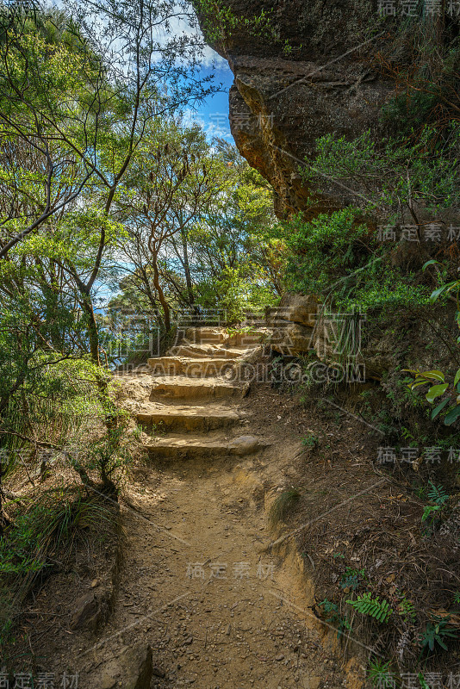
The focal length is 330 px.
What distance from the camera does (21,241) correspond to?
3574 millimetres

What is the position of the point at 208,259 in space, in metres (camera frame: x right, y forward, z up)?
(-0.64, 9.99, 2.55)

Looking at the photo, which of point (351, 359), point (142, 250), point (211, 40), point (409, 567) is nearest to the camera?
point (409, 567)

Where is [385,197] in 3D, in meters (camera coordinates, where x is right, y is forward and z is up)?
(1.46, 3.12, 1.38)

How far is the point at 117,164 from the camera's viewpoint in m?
4.43

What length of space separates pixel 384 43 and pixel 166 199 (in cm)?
512

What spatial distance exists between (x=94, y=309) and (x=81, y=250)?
2.29ft

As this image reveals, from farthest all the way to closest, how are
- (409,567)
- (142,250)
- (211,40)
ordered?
(142,250), (211,40), (409,567)

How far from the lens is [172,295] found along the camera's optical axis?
10336 mm

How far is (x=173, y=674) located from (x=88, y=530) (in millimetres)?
1253

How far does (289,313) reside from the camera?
5.31 m

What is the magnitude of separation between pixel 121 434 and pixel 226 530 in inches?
60.5

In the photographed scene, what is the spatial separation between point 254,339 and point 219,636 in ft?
19.8

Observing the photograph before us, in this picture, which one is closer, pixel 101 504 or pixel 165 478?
pixel 101 504

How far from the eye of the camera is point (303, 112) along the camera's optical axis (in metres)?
4.61

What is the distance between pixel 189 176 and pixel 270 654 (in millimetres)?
9046

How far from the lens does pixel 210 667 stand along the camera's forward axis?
2.28 metres

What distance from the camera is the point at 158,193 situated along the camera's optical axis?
8016 millimetres

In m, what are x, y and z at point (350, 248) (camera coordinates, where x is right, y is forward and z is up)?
(1.38, 3.80, 1.10)

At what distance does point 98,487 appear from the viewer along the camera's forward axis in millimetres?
3359

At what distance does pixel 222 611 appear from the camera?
2.64 metres

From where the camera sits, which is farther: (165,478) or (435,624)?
(165,478)

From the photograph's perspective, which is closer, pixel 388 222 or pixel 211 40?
pixel 388 222
